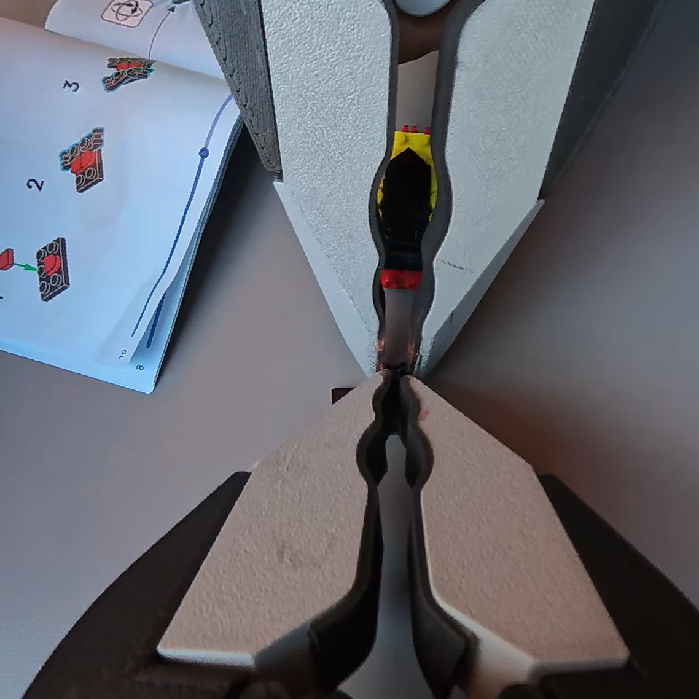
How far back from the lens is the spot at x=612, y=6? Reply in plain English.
The estimated depth of the spot at x=612, y=6 from the camera is 103 millimeters.
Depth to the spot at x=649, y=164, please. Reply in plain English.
Measured from the camera, the spot at x=649, y=164 is 200 millimeters away.
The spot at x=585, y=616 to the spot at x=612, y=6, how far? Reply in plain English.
The direct distance between the spot at x=585, y=616 and the spot at x=612, y=6 works out to 111 millimeters.
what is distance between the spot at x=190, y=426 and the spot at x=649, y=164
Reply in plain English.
The distance separating the spot at x=190, y=426 and the spot at x=649, y=164 is roughly 199 millimeters.
